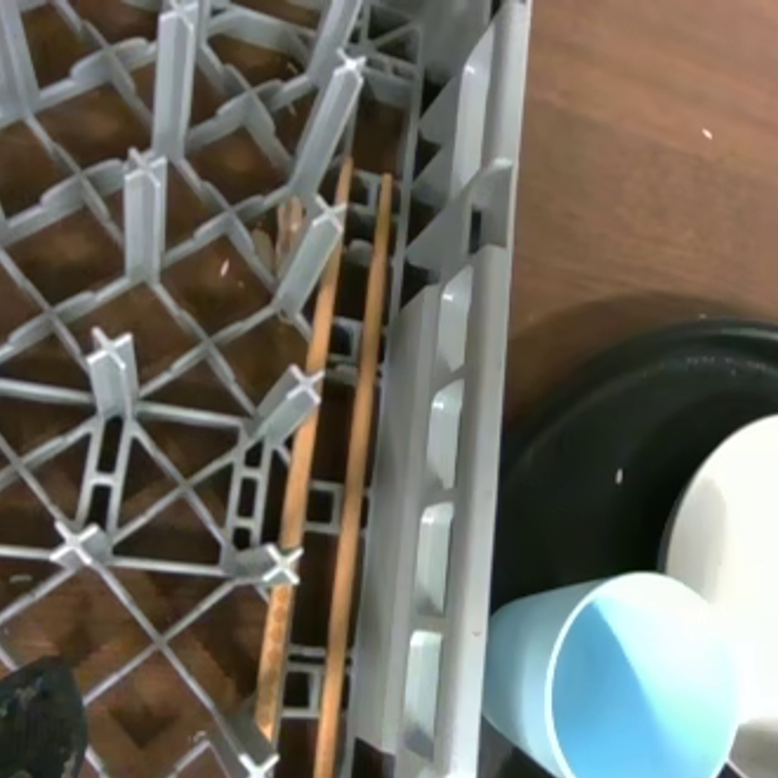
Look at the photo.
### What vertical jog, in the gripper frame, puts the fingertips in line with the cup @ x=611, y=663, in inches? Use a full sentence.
The gripper's vertical error to the cup @ x=611, y=663, expressed in its own frame, is 5.8 inches down.

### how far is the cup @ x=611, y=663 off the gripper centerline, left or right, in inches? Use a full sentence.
With respect to the gripper tips, the lateral displacement of the cup @ x=611, y=663 is 2.4 inches to the right.

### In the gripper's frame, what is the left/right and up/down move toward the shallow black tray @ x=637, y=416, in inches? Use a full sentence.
In the end effector's frame, pointing the fingers straight at the shallow black tray @ x=637, y=416 calls for a shift of 3.4 inches to the right and 3.5 inches down.

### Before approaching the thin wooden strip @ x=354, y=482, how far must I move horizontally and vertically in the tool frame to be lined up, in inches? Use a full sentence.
The sideways and vertical offset from the gripper's axis to the thin wooden strip @ x=354, y=482 is 1.6 inches to the left and 3.0 inches down.

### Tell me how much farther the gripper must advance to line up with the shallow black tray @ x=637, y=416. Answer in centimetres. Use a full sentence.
The axial distance from the jaws to the shallow black tray @ x=637, y=416 is 26.9 centimetres.

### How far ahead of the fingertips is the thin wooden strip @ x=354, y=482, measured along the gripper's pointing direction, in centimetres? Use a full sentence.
Only counting the approach direction, the thin wooden strip @ x=354, y=482 is forward of the fingertip plane by 18.6 centimetres.

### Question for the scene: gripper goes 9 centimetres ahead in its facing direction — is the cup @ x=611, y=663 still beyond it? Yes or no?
yes

